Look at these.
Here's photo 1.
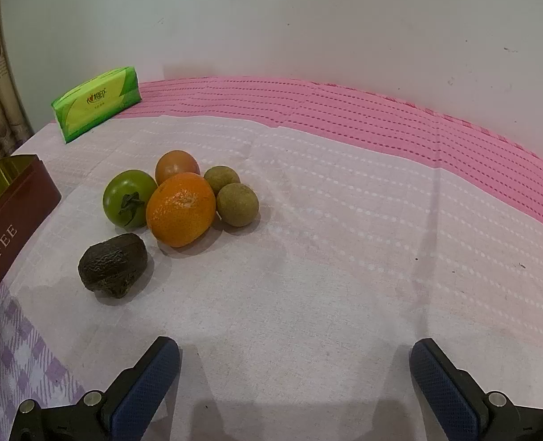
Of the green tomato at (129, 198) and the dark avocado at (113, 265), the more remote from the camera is the green tomato.
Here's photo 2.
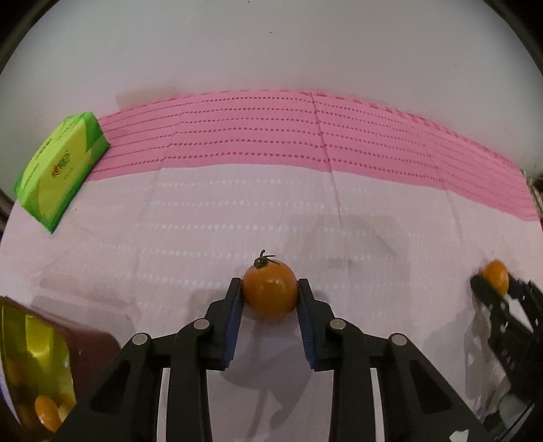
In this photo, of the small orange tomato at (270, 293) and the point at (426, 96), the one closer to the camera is the small orange tomato at (270, 293).
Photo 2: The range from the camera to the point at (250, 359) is 0.106 m.
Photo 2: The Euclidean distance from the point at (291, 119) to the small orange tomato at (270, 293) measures 0.183 m.
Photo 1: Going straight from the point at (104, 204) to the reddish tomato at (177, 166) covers 0.052 m.
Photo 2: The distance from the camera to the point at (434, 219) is 0.152 m.
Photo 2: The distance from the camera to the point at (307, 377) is 0.101 m.
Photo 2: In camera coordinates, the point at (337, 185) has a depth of 0.162 m.
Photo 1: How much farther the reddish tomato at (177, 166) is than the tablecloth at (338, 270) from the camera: 0.029 m.
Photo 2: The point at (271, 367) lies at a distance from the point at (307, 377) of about 0.023 m.
